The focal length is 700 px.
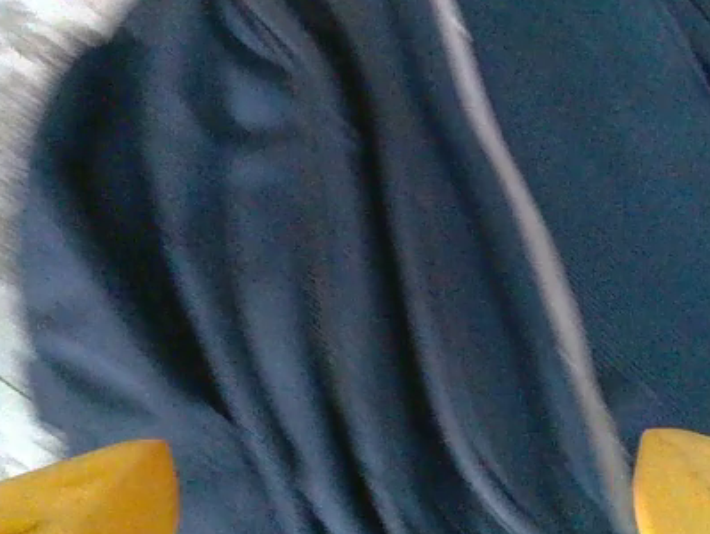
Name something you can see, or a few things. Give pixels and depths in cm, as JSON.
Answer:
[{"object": "bag", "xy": [404, 234], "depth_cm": 18.2}]

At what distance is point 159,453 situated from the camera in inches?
3.70

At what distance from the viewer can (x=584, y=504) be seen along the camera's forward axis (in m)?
0.168

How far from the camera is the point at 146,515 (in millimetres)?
89

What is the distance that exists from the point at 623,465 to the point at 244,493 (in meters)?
0.099

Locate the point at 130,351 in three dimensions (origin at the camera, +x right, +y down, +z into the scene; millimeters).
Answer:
(-62, 23, 196)

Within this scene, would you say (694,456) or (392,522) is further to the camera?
(392,522)

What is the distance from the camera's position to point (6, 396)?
241 mm

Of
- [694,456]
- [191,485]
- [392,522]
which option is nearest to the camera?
[694,456]

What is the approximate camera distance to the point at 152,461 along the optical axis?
0.091 m

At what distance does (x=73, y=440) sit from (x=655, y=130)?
0.221 metres

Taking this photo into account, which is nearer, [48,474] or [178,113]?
[48,474]

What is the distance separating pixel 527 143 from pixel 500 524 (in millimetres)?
122

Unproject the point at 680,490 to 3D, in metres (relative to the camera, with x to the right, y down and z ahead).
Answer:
(0.038, 0.026, 0.080)

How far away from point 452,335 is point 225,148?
0.088m

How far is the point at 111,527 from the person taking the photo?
0.263 feet

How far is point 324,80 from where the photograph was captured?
202 mm

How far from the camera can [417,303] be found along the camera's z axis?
173mm
